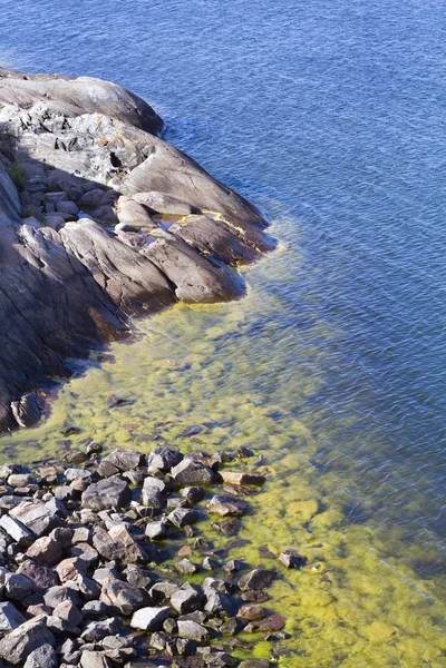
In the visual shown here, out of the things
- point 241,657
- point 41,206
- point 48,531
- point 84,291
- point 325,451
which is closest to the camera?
point 241,657

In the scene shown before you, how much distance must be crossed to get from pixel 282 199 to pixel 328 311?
15436mm

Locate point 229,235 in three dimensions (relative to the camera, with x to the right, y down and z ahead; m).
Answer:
(0.35, -5.68, 51.75)

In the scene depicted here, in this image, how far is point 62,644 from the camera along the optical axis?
2297 cm

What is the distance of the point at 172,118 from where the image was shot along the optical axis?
73.3 m

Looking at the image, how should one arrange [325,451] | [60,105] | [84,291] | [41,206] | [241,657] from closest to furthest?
1. [241,657]
2. [325,451]
3. [84,291]
4. [41,206]
5. [60,105]

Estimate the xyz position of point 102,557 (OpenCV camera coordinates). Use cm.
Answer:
(-367, 678, 2728)

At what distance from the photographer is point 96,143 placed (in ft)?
192

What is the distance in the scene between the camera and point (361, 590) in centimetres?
2691

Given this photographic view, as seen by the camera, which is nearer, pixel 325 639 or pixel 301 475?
pixel 325 639

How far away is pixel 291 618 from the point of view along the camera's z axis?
25.5 meters

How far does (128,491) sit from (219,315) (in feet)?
50.9

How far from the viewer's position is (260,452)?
33.8 meters

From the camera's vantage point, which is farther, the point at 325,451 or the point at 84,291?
the point at 84,291

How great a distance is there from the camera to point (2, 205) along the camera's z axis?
44.8 m

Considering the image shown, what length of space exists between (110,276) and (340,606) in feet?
75.5

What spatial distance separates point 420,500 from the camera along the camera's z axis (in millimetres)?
31281

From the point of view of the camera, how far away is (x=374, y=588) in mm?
27031

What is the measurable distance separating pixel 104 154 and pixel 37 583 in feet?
121

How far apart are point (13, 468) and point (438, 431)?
53.1ft

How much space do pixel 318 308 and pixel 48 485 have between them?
61.7ft

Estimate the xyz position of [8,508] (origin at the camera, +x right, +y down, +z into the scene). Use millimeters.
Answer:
(-6988, 5681, 29281)

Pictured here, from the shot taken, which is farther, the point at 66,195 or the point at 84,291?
the point at 66,195
